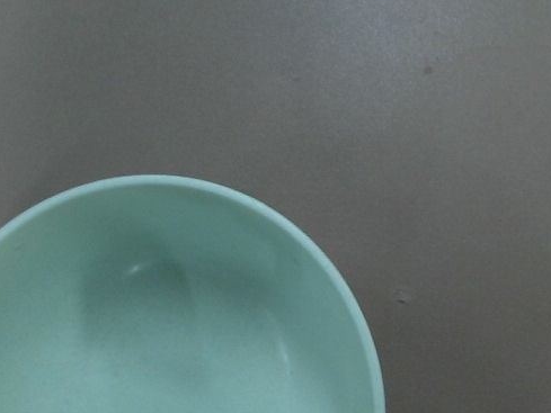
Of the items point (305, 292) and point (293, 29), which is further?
point (293, 29)

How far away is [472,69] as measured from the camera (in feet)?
0.68

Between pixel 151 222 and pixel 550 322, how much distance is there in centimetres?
15.3

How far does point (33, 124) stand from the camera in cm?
21.6

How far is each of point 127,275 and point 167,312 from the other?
0.02 meters

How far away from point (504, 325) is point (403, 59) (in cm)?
11.2

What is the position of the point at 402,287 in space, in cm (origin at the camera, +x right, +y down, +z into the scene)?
(4.9, 3.1, 19.8)

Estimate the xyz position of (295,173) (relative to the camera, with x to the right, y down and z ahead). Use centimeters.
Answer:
(0.8, -1.3, 20.6)

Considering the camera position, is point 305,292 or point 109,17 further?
point 109,17

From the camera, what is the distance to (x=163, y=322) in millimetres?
201

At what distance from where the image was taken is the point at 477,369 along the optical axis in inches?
7.59

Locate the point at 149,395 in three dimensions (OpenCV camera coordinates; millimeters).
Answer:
(-47, 71, 200)

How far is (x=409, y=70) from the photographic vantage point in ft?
0.68

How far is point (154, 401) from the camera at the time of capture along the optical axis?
200 millimetres

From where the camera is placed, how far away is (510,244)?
0.20m

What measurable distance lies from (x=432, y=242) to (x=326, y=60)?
0.09m

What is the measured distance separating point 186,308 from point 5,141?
0.331 feet

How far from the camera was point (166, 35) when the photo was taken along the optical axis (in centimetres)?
21.7

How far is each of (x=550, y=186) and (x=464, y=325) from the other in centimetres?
6.5

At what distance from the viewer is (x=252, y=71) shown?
0.697ft
